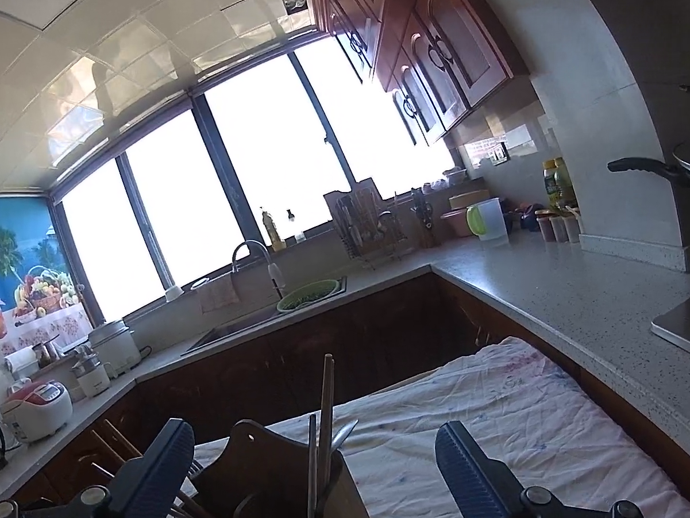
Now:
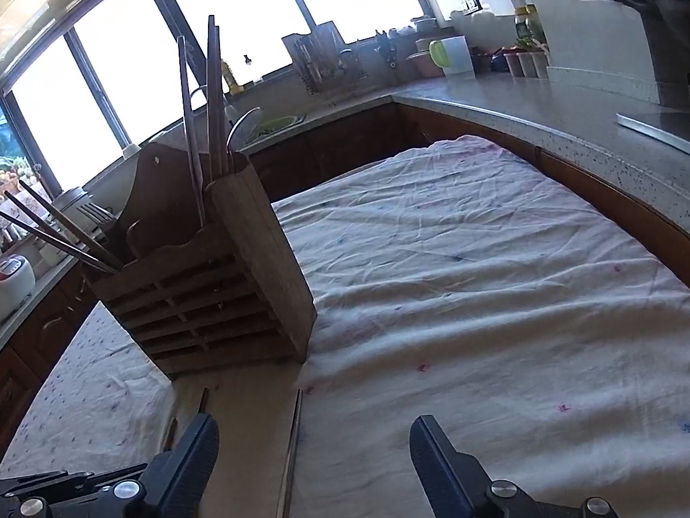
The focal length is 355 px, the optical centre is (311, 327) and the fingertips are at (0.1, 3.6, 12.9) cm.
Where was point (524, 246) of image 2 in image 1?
[563, 496]
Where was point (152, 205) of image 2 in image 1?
[246, 475]
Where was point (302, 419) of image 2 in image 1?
out of view
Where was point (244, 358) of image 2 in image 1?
out of view
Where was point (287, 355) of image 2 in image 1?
out of view
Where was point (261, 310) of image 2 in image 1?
out of view
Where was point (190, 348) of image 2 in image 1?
out of view
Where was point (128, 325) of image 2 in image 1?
out of view
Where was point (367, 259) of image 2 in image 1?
[428, 507]
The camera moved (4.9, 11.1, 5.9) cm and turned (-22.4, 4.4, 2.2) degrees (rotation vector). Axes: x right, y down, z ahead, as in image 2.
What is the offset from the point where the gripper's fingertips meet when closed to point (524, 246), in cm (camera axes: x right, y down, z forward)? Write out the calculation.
In image 1: (563, 496)
Lens distortion: too large to triangulate
Estimated depth ≈ 24.7 cm
Right of the camera ≈ 17.3 cm
Down from the camera ≈ -6.6 cm
Offset = (right, down, depth) − fingertips = (17.3, -6.6, 24.7) − (0.1, 3.6, 12.9) = (17.2, -10.2, 11.8) cm
Would the fingertips close on that exact spot? no
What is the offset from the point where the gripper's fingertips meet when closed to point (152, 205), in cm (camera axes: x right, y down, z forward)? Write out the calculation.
In image 1: (246, 475)
Lens distortion: too large to triangulate
Estimated depth ≈ 25.5 cm
Right of the camera ≈ -12.9 cm
Down from the camera ≈ -9.9 cm
Offset = (right, down, depth) − fingertips = (-12.9, -9.9, 25.5) − (0.1, 3.6, 12.9) = (-13.0, -13.5, 12.6) cm
Would the fingertips close on that exact spot? no
